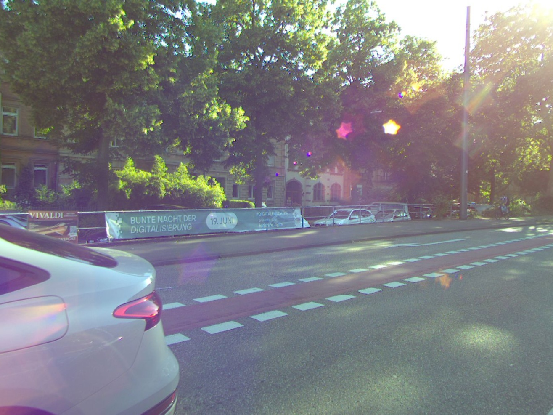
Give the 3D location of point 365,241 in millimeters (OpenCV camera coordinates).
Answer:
(2830, 1047, 13767)

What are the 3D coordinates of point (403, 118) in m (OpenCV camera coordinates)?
(10.90, -7.38, 36.79)

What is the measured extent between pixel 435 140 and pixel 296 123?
1734 cm

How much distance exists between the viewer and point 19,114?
27.5 meters

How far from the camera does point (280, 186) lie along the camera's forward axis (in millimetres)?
47354

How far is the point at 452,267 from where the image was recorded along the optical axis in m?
9.18

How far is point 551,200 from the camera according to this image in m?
35.1

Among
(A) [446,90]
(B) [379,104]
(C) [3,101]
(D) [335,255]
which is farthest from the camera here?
(A) [446,90]

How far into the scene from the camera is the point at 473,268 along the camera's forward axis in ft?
29.9

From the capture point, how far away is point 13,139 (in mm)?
27302

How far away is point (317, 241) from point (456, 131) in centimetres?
3042

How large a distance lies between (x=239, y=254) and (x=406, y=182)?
119 ft

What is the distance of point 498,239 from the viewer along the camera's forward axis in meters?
15.0

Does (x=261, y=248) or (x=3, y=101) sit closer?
(x=261, y=248)

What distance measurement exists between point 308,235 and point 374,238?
2403 mm

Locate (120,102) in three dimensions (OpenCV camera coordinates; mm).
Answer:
(-5675, -3690, 14660)

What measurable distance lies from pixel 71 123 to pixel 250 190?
86.3 feet

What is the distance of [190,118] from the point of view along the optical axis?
53.3ft

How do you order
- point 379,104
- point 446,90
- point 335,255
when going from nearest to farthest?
1. point 335,255
2. point 379,104
3. point 446,90

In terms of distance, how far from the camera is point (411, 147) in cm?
3872

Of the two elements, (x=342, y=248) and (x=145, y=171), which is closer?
(x=342, y=248)

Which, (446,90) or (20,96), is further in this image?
(446,90)

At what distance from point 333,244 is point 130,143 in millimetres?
8219
